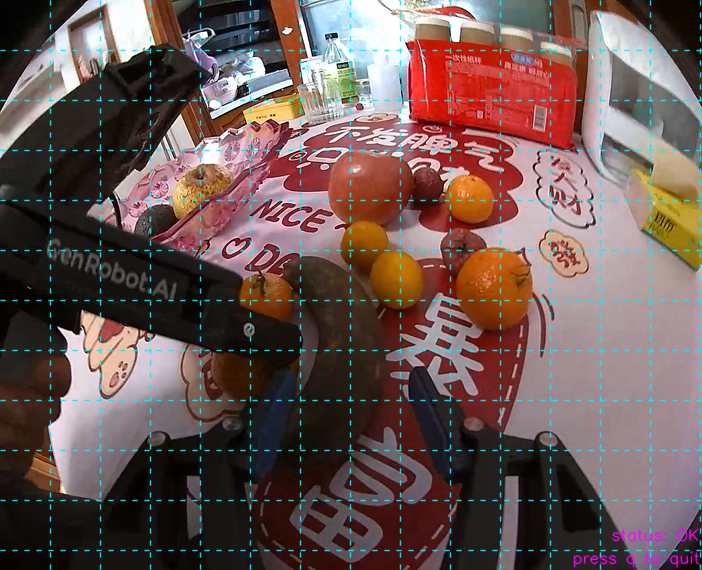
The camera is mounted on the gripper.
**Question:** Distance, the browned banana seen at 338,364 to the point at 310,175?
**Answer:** 0.25m

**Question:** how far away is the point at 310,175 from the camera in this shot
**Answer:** 0.29m

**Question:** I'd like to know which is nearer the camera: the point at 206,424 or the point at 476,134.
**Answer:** the point at 206,424

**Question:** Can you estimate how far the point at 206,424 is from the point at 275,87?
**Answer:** 1.84m

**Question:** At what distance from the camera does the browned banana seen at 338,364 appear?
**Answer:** 0.12m

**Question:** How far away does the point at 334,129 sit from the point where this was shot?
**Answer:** 0.40m

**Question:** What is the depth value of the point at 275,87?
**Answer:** 1.23m

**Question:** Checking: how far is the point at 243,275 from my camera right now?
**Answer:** 0.20m

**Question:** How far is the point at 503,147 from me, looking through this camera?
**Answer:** 0.29m

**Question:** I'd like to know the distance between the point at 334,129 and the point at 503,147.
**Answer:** 0.28m

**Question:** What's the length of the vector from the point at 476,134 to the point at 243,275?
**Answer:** 0.38m

